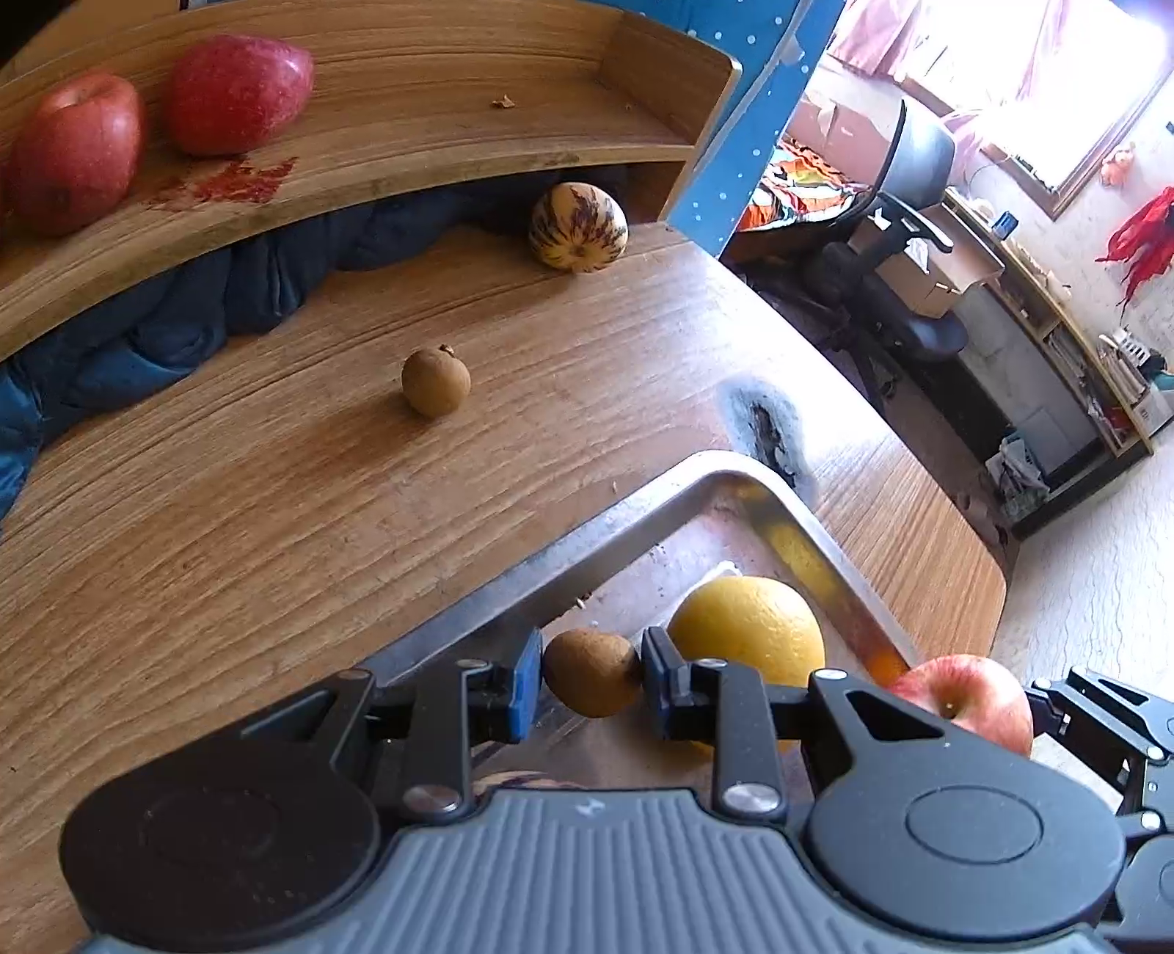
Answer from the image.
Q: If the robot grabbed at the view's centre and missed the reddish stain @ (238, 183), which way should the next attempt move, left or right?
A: Left.
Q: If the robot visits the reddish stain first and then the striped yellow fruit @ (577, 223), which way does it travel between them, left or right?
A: Right.
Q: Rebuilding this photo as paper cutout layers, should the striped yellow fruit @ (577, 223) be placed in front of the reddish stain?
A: No.
